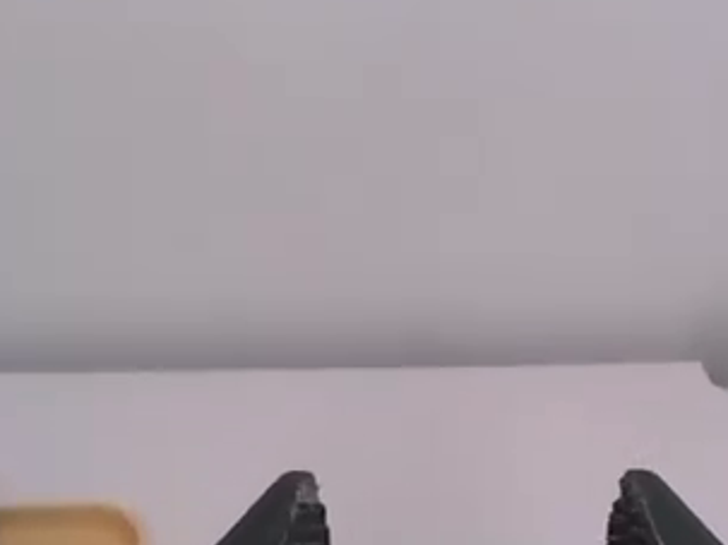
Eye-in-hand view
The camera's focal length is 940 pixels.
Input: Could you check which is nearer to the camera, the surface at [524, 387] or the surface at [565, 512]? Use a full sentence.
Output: Comparing how far the surface at [524, 387] and the surface at [565, 512] are from the camera, the nearer is the surface at [565, 512].
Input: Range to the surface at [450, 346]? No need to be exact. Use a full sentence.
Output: The surface at [450, 346] lies at roughly 638 mm from the camera.
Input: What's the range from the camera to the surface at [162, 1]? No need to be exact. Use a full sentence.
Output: The depth of the surface at [162, 1] is 531 mm.
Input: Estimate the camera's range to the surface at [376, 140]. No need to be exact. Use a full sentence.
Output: The distance from the camera to the surface at [376, 140] is 569 mm.
